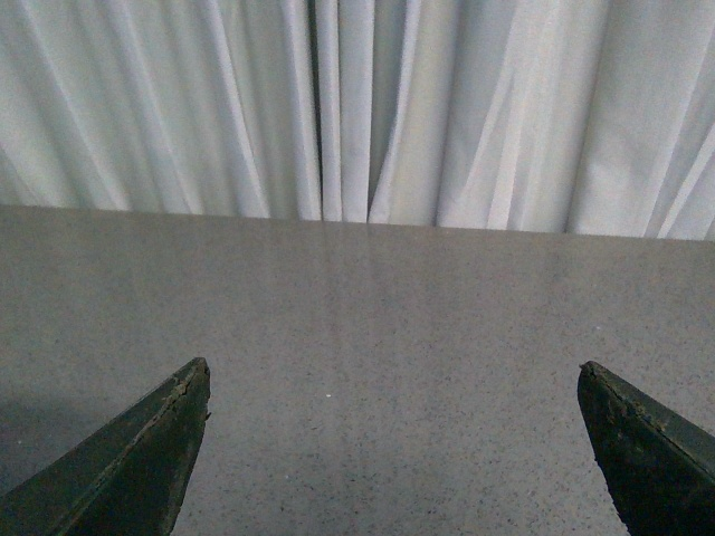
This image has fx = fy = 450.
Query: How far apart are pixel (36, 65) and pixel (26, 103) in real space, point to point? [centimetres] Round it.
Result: Just about 9 cm.
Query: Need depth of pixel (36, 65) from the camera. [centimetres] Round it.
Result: It's 65 cm away.
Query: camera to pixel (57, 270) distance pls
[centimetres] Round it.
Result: Roughly 60 cm.
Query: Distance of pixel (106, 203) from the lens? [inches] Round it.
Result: Pixel (106, 203) sits about 30 in away.
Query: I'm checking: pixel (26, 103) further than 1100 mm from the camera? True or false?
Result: false
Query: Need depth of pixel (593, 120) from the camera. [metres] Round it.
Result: About 0.55 m from the camera.
